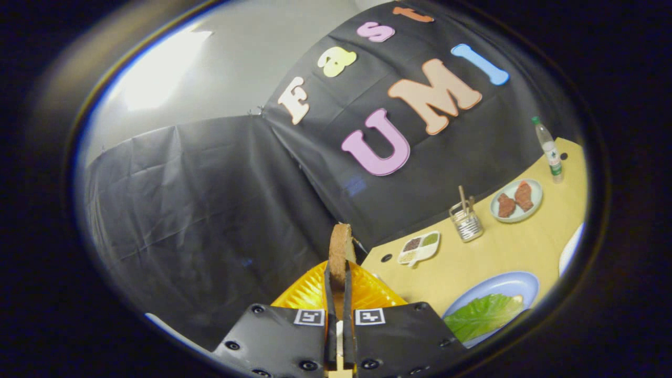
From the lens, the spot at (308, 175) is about 1.082 metres away.
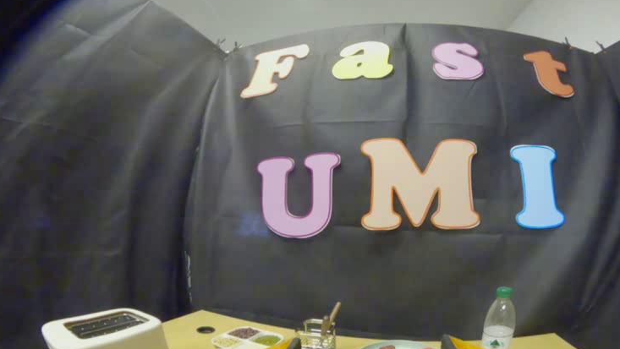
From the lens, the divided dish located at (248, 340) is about 0.581 metres away.
